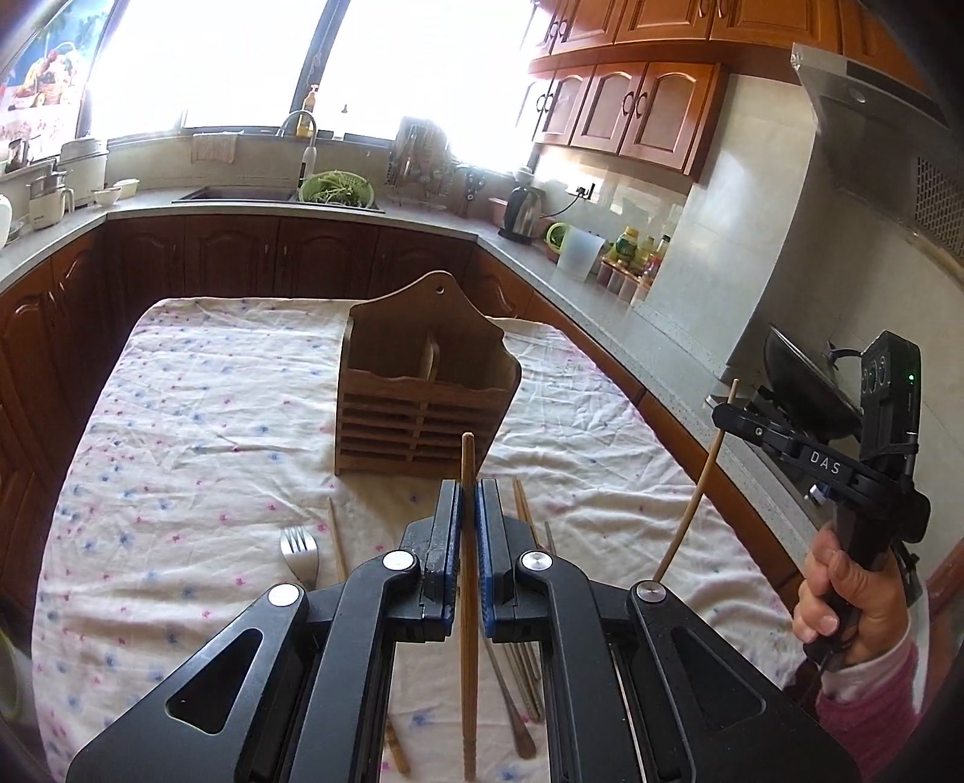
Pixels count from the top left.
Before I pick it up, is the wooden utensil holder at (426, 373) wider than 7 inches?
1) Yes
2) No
2
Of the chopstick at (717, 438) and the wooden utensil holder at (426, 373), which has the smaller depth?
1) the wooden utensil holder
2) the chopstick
2
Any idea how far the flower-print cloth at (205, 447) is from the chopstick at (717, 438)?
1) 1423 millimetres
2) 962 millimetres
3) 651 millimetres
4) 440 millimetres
4
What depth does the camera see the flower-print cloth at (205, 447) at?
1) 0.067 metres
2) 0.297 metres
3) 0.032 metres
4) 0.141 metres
2
